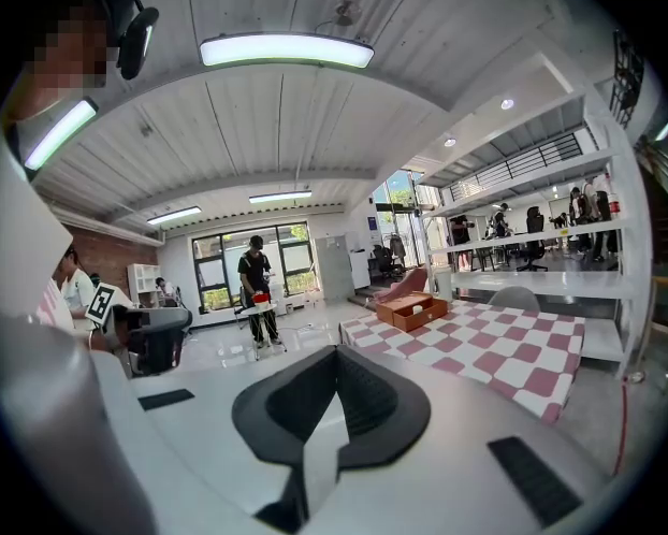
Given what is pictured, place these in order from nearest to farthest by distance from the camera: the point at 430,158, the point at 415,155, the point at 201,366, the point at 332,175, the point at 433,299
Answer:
the point at 433,299
the point at 201,366
the point at 415,155
the point at 332,175
the point at 430,158

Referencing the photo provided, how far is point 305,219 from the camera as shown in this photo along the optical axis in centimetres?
484.3

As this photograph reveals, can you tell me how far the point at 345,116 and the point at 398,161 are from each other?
4.462 feet

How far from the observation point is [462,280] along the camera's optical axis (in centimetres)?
153.5

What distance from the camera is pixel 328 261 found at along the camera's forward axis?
4.440m

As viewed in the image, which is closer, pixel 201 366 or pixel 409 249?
pixel 201 366

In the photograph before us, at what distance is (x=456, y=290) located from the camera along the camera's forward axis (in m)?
1.928

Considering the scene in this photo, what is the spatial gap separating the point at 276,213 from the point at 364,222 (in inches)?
111.80

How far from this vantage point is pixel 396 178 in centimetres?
626.9

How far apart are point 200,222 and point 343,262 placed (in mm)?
4314

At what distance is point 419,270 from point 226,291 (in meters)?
5.006

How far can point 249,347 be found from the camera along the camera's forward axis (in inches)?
94.57

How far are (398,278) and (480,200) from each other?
144.82 inches

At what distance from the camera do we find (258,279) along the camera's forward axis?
7.841 ft

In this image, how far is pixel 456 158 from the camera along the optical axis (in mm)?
1145

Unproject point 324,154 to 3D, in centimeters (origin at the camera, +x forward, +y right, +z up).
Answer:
(239.8, -16.0, 190.9)

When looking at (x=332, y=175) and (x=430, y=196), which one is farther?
(x=430, y=196)

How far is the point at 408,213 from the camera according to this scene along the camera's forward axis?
6.232m

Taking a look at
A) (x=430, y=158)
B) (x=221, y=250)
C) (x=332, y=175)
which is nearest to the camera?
(x=332, y=175)

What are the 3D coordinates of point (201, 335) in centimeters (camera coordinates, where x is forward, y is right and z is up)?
(321.0, -329.7, -169.6)

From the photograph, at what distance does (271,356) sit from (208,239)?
4.190m

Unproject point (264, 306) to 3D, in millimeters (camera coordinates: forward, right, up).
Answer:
(2030, -920, -521)

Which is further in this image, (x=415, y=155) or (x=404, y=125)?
(x=415, y=155)
